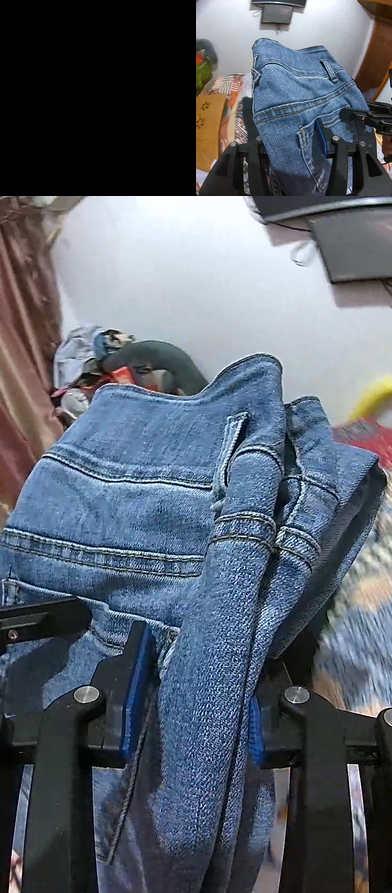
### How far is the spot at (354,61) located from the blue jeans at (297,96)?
about 2420 mm

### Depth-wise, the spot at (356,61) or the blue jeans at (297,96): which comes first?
the blue jeans at (297,96)

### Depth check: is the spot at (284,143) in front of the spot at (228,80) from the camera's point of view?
yes

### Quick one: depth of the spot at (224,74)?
about 1147 mm

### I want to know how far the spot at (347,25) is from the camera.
about 1110 mm

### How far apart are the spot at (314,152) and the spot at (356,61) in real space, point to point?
about 2520 mm

